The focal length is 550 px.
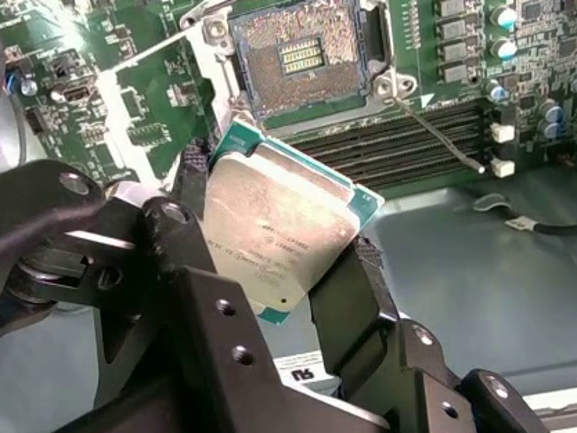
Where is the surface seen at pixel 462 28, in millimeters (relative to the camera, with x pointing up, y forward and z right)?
(86, 265, 79)

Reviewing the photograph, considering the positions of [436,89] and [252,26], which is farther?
[436,89]

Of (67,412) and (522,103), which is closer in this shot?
(67,412)

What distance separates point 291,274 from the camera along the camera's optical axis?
15.3 cm

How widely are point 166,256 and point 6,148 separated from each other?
0.810ft

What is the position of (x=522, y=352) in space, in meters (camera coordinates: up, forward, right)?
(-0.053, 0.218, 0.090)

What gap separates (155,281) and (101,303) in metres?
0.022

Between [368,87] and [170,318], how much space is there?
214 mm

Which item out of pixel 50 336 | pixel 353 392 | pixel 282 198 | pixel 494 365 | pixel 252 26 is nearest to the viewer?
pixel 353 392

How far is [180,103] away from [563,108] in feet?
0.634

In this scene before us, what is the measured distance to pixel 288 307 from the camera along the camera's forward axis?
15.9cm

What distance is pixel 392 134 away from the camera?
0.961 ft

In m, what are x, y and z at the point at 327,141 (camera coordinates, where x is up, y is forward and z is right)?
(0.039, 0.292, 0.020)

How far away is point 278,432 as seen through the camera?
69 mm

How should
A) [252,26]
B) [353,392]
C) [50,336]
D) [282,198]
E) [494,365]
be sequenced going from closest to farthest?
[353,392] → [282,198] → [494,365] → [252,26] → [50,336]

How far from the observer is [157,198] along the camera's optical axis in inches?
4.67

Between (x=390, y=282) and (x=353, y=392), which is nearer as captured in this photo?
(x=353, y=392)

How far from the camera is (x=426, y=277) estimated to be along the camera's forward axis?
10.40 inches

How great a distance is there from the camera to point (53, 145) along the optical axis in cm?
28.5

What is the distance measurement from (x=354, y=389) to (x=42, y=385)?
0.192 metres

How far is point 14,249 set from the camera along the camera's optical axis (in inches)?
3.35

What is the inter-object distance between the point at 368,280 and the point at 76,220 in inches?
2.76

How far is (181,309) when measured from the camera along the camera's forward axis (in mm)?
84
